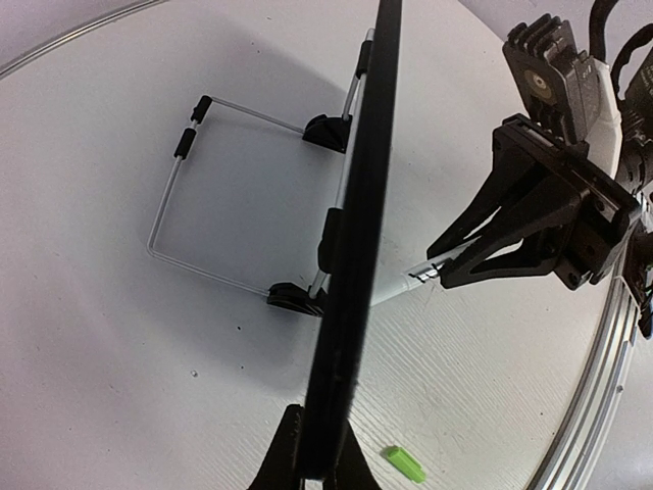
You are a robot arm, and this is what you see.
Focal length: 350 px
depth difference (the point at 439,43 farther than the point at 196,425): 26.5cm.
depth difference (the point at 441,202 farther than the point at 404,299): 5.3cm.
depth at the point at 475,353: 29.8cm.
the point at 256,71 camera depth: 33.9cm.
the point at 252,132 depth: 30.9cm.
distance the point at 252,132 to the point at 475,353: 29.8cm.
